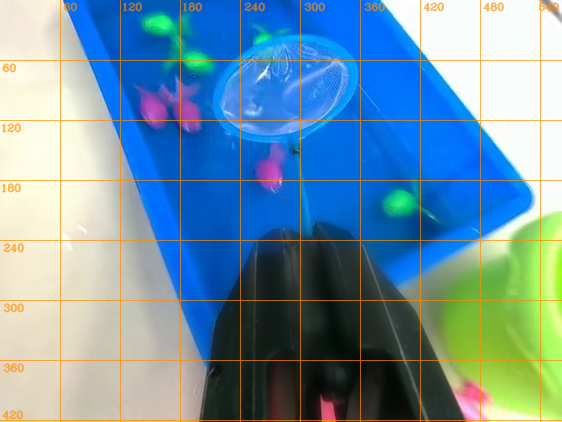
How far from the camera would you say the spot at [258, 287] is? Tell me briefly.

The spot at [258, 287] is at a depth of 0.066 metres.

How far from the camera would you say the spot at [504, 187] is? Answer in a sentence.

Relative to the camera, the spot at [504, 187] sits at a depth of 0.200 metres.

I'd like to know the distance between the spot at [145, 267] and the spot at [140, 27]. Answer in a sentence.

In the real scene, the spot at [145, 267] and the spot at [140, 27] are separated by 0.177 metres, point to point.

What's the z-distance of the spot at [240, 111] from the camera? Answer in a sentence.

The spot at [240, 111] has a depth from the camera of 0.184 metres.

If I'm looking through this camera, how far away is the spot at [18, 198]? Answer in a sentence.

The spot at [18, 198] has a depth from the camera of 0.206 metres.

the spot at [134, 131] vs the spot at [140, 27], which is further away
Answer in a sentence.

For the spot at [134, 131] versus the spot at [140, 27], the deeper object is the spot at [140, 27].

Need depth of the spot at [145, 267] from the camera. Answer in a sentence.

The spot at [145, 267] lies at roughly 0.203 metres from the camera.

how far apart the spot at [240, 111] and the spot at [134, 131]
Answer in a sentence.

The direct distance between the spot at [240, 111] and the spot at [134, 131] works out to 0.056 metres.

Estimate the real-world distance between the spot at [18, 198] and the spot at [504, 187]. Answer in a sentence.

Measured point to point, the spot at [18, 198] and the spot at [504, 187] are 0.291 metres apart.

